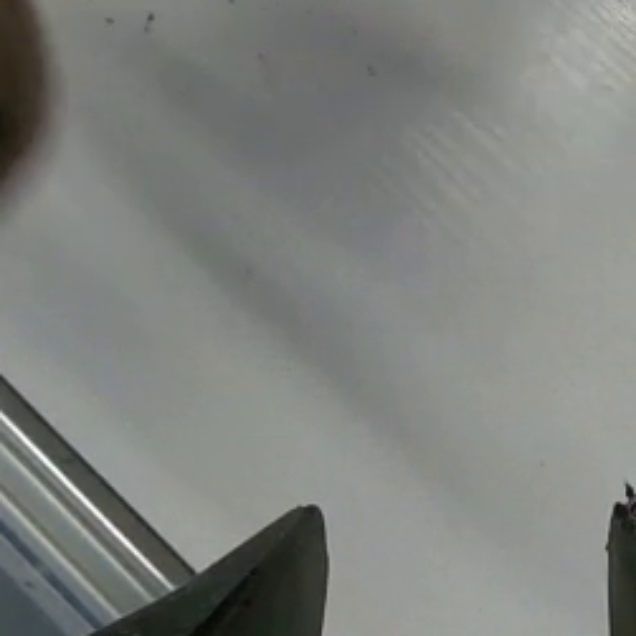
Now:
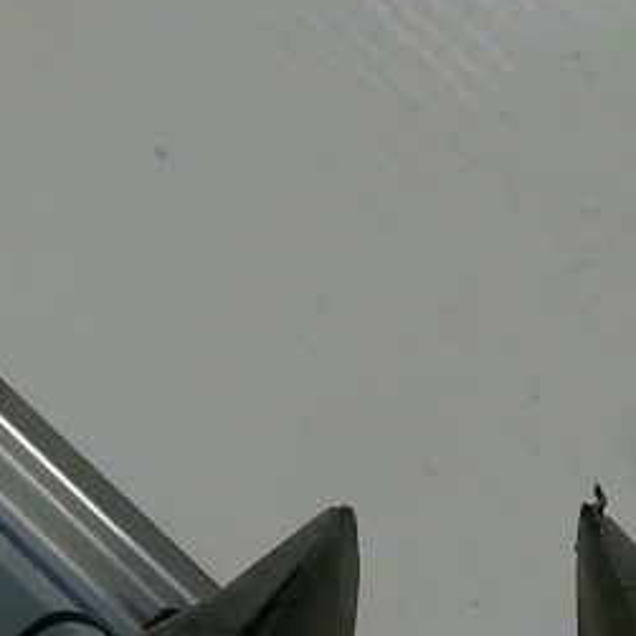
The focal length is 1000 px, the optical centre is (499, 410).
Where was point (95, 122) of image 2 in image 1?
[201, 243]
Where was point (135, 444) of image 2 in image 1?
[200, 508]
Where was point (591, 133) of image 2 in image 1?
[602, 267]
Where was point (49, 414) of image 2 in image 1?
[122, 482]
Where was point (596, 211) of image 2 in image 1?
[604, 324]
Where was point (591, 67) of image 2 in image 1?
[603, 221]
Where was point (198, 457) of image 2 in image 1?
[257, 519]
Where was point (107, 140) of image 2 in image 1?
[210, 257]
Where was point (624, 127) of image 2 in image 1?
[626, 264]
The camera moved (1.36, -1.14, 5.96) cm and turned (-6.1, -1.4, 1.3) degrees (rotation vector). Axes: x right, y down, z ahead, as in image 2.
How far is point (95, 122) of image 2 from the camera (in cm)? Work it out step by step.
In image 1: (201, 243)
Lens distortion: small
Corrected for the turn = (201, 243) rotated by (6.1, 1.4, -1.3) degrees = (216, 139)
Parallax in x = 216 - 95 = 121 px
Pixels from centre = 216 - 499 = -283 px
Depth = (focal length * move right - pixels from centre * move ahead) / parallax = (1000 * 1.36 - (-283) * 5.96) / 121 = (1360 - (-1686.68)) / 121 = 3046.68 / 121 = 25.2 cm
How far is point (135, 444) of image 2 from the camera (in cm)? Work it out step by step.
In image 1: (200, 508)
Lens distortion: small
Corrected for the turn = (200, 508) rotated by (6.1, 1.4, -1.3) degrees = (229, 407)
Parallax in x = 229 - 135 = 94 px
Pixels from centre = 229 - 499 = -270 px
Depth = (focal length * move right - pixels from centre * move ahead) / parallax = (1000 * 1.36 - (-270) * 5.96) / 94 = (1360 - (-1609.2)) / 94 = 2969.2 / 94 = 31.6 cm
